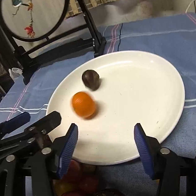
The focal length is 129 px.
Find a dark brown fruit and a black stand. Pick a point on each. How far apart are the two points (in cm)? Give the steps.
Dark brown fruit: pixel (90, 80), depth ≈ 26.0 cm
Black stand: pixel (32, 3), depth ≈ 29.9 cm
Gap across the image ≈ 34.9 cm
Depth gap = 29.9 - 26.0 = 3.9 cm
Total distance = √(gap across the image² + depth gap²) = √(34.9² + 3.9²) = 35.1 cm
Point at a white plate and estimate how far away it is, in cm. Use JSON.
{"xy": [147, 87], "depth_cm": 23.2}
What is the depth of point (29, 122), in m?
0.285
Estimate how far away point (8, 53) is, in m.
1.182
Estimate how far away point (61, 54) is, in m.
0.441
